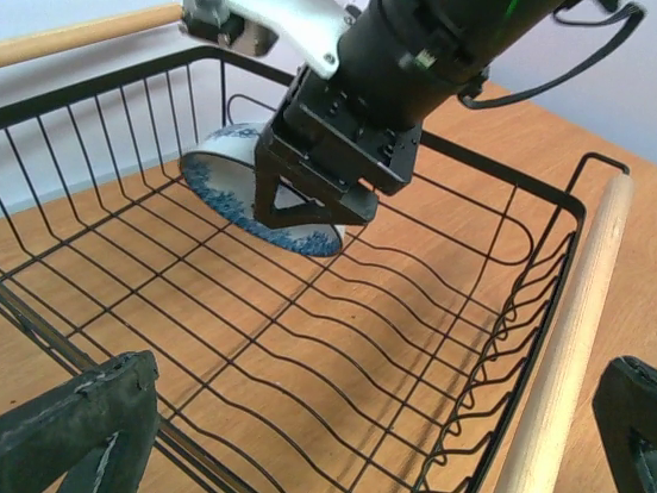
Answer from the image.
Which way should the gripper drift, left or right, to bump into the blue-and-white patterned bowl located at (217,168)?
Left.
Nudging the wooden handle located at (535,454) so it sits nearer the image's vertical centre line means moving it which way, left or right?
Left.
